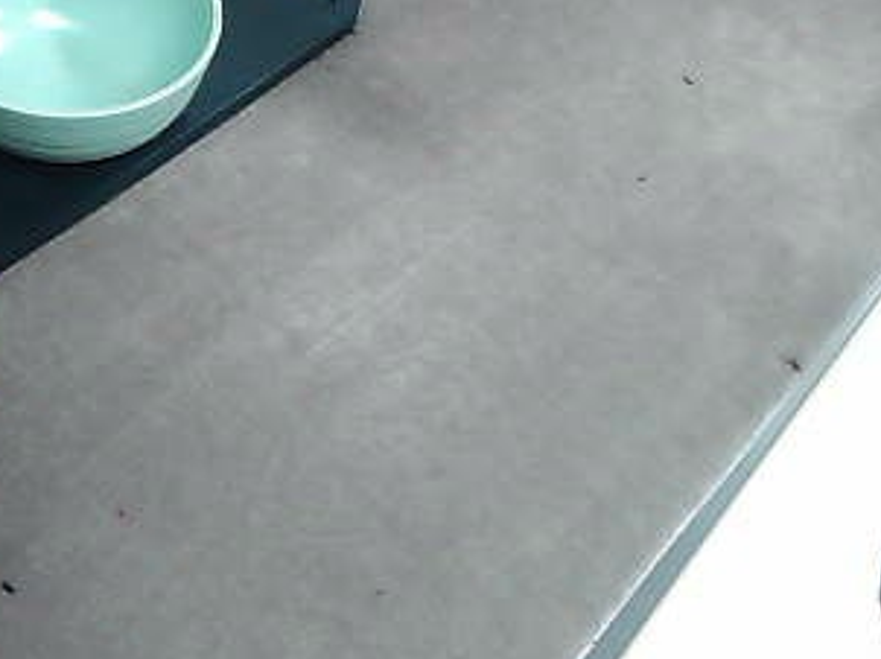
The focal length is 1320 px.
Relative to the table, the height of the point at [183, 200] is 0 mm.
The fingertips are 313 mm off the table.
